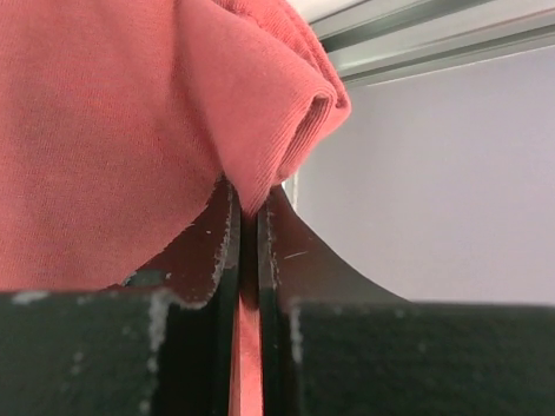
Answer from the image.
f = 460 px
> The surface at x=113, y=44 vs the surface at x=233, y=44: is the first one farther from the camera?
Yes.
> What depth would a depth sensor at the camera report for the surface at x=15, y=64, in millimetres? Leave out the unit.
168
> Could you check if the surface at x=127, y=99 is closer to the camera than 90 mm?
No.
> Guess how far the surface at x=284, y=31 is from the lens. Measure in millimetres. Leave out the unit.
168
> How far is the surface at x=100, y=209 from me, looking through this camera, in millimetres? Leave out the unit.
168
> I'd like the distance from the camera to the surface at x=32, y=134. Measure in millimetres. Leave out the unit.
168
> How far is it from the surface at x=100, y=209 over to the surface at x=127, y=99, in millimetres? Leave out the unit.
44
